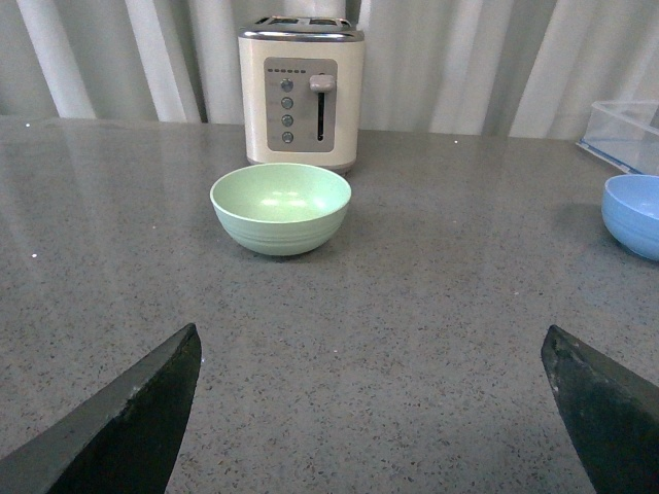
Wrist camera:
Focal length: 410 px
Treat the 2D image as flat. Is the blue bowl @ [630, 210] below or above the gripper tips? above
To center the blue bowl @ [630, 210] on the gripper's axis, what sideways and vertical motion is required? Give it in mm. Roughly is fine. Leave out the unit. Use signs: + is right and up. (291, -96)
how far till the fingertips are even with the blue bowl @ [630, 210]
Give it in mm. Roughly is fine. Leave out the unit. 293
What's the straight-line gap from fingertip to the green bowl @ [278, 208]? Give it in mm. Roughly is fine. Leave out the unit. 370
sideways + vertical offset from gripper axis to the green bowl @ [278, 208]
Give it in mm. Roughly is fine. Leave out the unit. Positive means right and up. (-65, -117)
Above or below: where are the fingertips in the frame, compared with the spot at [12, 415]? above
